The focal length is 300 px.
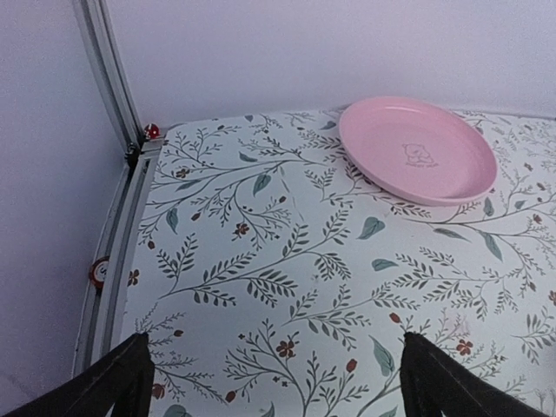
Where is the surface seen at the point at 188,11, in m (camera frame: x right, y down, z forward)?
(-0.106, -0.233, 0.296)

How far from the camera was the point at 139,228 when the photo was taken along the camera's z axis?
0.268 metres

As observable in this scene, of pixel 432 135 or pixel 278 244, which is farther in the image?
pixel 432 135

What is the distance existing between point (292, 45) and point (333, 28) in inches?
2.31

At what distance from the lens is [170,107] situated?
1.279 ft

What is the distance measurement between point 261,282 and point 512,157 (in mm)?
387

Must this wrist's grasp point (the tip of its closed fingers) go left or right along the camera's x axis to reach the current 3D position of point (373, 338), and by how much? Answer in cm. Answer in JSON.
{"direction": "right", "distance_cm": 7.1}

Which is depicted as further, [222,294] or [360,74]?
[360,74]

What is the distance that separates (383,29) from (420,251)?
0.292 metres

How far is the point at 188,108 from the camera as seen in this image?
39.6 cm

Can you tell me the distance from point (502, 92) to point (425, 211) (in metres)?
0.370

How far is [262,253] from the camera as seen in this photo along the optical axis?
0.806ft

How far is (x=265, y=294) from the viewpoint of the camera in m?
0.221

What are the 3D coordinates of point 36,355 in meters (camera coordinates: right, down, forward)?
(-0.198, 0.126, 0.168)

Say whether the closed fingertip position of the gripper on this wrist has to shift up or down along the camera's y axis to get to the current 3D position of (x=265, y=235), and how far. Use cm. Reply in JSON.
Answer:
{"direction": "up", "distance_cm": 2.4}

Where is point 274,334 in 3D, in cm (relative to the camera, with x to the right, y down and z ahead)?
(0.0, 9.3, 19.9)

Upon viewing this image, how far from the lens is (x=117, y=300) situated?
0.727 feet

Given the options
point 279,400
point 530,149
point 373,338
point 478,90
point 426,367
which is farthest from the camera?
point 478,90

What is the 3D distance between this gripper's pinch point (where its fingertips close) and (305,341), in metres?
0.112

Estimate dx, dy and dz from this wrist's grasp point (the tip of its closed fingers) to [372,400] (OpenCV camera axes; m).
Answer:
(0.064, 0.079, 0.067)

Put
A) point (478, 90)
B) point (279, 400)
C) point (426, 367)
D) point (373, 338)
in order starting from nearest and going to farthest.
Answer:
point (426, 367) < point (279, 400) < point (373, 338) < point (478, 90)

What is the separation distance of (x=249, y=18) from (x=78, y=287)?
36.5 cm

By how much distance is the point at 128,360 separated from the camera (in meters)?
0.075

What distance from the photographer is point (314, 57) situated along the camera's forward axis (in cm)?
36.0

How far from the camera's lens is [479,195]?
0.246 m

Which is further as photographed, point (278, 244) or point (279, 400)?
point (278, 244)

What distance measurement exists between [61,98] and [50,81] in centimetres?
2.5
